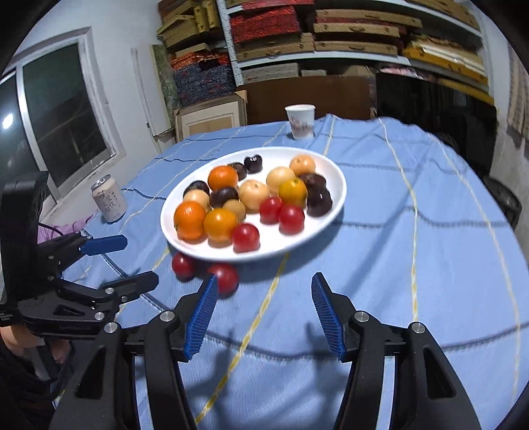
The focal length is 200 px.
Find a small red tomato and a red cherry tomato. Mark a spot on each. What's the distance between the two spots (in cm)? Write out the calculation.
Small red tomato: pixel (291, 215), depth ≈ 21.7 cm
Red cherry tomato: pixel (245, 236), depth ≈ 20.3 cm
Gap in the image plane ≈ 5.2 cm
Depth gap = 21.7 − 20.3 = 1.4 cm
Total distance = √(gap in the image plane² + depth gap²) = √(5.2² + 1.4²) = 5.4 cm
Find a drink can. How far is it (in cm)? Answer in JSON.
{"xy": [107, 194], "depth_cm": 31.3}
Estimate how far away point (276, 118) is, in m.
1.238
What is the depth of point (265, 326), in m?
0.161
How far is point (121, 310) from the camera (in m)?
0.186
